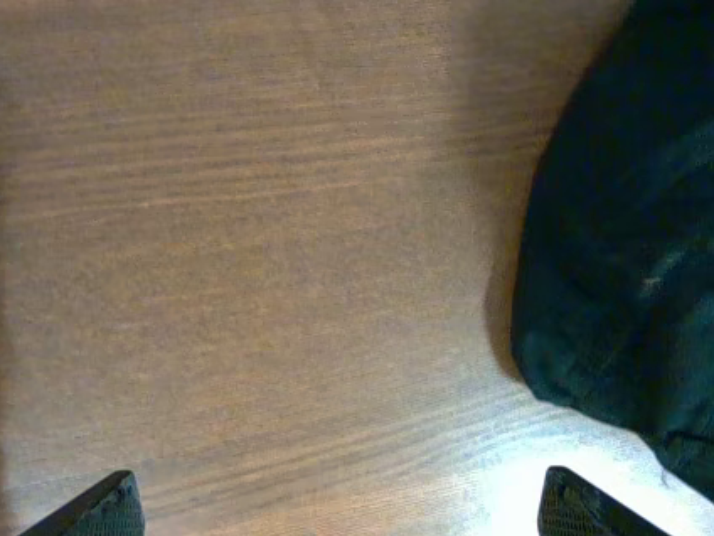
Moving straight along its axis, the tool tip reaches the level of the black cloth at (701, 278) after 0.197 meters.
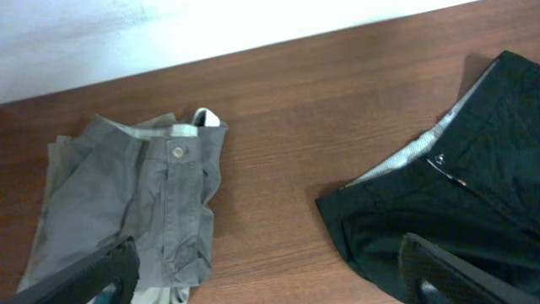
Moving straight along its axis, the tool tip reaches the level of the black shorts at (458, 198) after 0.275 meters.
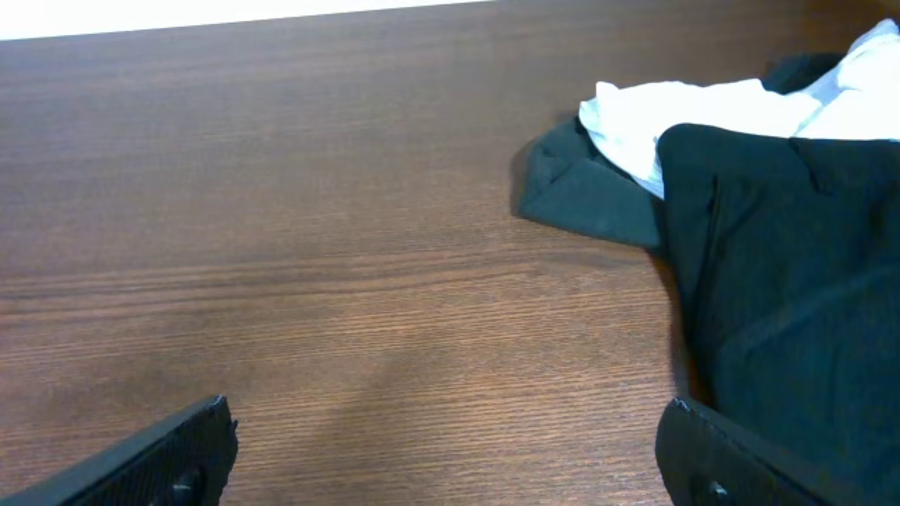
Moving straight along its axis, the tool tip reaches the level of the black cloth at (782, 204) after 0.189 meters.
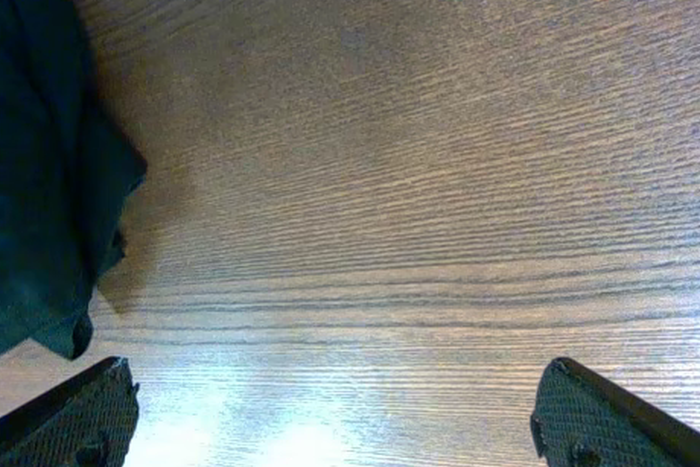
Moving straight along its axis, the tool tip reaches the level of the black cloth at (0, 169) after 0.146 meters.
